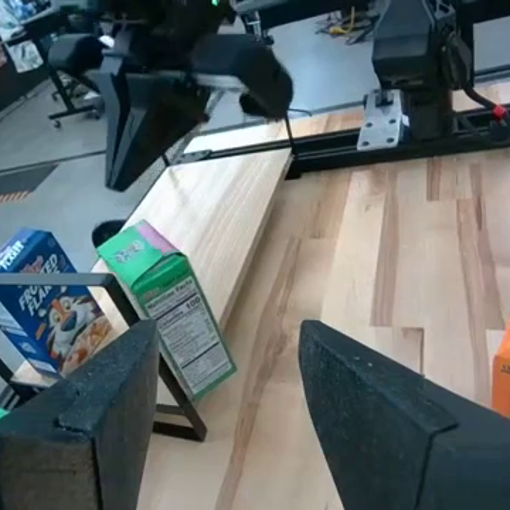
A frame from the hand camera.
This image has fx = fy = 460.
> Estimate the left/right move needed to align the gripper with the green box at (148, 262). [cm] No need to be exact. Number only. Positive means left.
4
> From the wrist camera view, is the blue cereal box at (50, 319) on the gripper's left side? Yes or no?
yes
> How much does the wrist need to advance for the fingertips to be even with the blue cereal box at (50, 319), in cm? No need to be exact. Number only.
25
> In the approach direction, what's the distance between the fingertips and the green box at (148, 262), in cm? No need to be exact. Number only.
18
